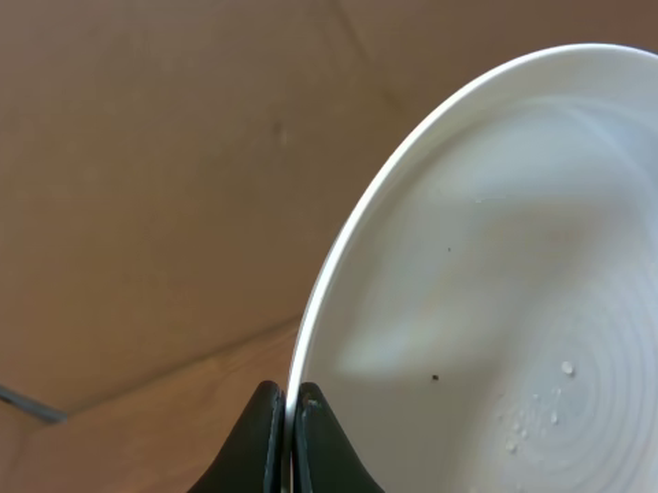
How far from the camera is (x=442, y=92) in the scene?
397mm

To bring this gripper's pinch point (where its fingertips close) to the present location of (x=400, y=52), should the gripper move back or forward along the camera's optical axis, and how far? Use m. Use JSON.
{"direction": "forward", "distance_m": 0.278}

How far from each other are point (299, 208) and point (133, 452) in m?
0.430

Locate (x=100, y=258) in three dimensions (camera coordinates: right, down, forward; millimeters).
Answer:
(-271, 14, 504)

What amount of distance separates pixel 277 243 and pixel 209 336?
0.204 metres

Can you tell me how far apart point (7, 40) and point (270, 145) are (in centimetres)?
23.4

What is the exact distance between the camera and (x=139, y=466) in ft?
1.886

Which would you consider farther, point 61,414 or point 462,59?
point 61,414

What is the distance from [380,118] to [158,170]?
220 mm

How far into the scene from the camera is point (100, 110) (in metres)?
0.383

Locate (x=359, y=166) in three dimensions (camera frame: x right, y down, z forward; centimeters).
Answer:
(2.9, -7.8, 44.0)

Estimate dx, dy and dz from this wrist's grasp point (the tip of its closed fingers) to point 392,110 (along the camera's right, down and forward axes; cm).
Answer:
(6.6, -15.6, 31.0)

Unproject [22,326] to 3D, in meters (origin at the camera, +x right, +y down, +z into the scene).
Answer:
(-0.432, 0.113, 0.587)

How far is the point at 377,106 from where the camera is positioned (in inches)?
15.79

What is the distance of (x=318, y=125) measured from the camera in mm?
409

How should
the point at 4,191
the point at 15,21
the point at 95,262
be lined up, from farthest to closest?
the point at 95,262 → the point at 4,191 → the point at 15,21

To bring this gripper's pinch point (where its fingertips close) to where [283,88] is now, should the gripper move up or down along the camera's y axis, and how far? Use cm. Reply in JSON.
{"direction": "up", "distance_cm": 17.1}

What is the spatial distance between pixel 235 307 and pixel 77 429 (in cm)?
41.8

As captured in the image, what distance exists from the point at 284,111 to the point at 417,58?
0.120 metres

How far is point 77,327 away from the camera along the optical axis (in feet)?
1.944

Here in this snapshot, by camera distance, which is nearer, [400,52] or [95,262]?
[400,52]

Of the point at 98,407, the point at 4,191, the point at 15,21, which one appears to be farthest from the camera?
the point at 98,407

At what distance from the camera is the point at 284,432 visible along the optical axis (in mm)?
80

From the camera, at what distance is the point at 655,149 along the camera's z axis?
0.143 metres

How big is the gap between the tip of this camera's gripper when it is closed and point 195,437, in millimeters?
528

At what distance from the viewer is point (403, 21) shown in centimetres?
35.6

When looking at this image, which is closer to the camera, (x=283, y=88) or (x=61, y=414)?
(x=283, y=88)
